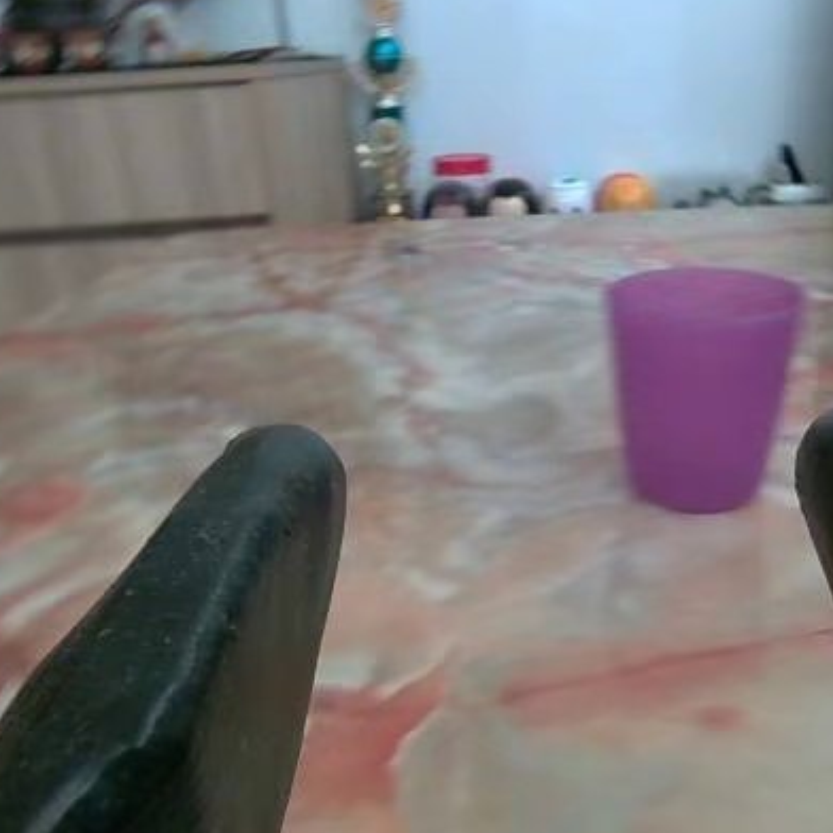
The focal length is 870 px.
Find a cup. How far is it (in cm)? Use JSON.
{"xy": [727, 383], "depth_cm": 30.0}
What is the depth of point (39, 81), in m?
0.974
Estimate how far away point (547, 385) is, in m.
0.468
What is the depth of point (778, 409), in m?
0.325
